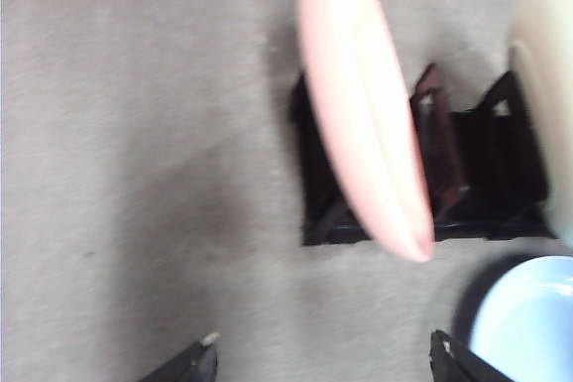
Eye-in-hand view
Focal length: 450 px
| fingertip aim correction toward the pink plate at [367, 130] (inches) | right 0.7, up 1.8 |
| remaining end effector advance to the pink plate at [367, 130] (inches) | 4.1 |
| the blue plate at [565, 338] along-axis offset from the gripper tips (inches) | 8.1 |
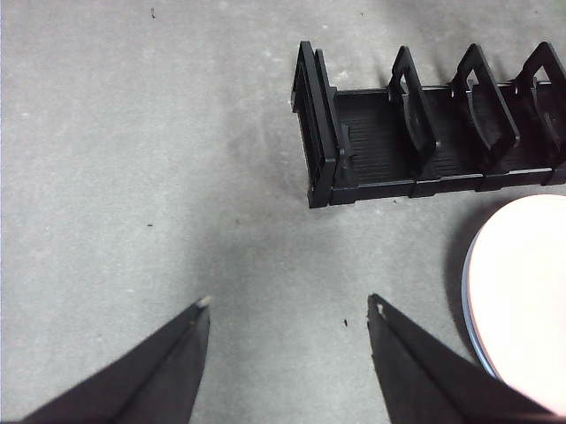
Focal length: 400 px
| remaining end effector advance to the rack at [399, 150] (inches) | 10.8 |
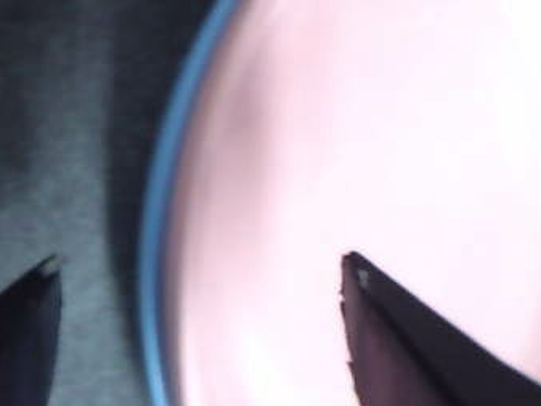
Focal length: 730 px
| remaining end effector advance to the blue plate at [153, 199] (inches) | 0.7 |
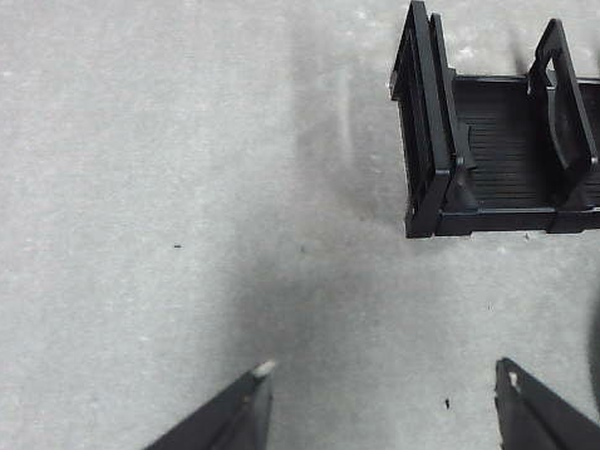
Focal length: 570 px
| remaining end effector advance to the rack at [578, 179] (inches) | 8.7 |
